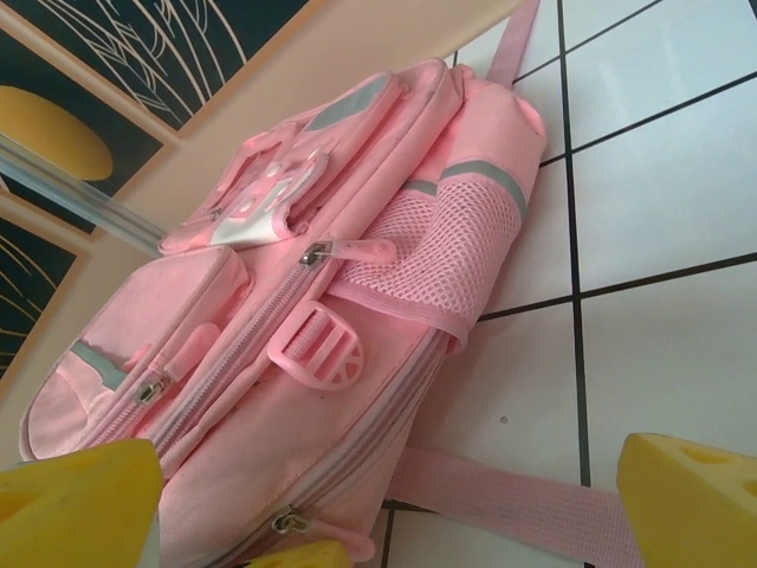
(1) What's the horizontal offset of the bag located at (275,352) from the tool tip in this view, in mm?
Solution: 47 millimetres to the left
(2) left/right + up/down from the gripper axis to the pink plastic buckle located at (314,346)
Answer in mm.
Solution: 31 millimetres to the left, then 43 millimetres down
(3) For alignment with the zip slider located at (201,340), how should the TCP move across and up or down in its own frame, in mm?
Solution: 87 millimetres to the left, then 49 millimetres down
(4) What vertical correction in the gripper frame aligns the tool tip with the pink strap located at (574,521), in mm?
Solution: 89 millimetres down
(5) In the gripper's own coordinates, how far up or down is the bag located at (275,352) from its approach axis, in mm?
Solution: 42 millimetres down
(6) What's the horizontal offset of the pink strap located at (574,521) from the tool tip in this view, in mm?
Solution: 74 millimetres to the right
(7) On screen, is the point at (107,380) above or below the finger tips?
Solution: Above
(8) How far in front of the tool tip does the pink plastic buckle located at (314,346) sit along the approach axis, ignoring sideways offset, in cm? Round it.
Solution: Approx. 11 centimetres
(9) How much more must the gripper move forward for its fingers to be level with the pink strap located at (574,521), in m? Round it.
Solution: Approx. 0.05 metres
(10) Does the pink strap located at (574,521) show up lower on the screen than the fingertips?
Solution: Yes
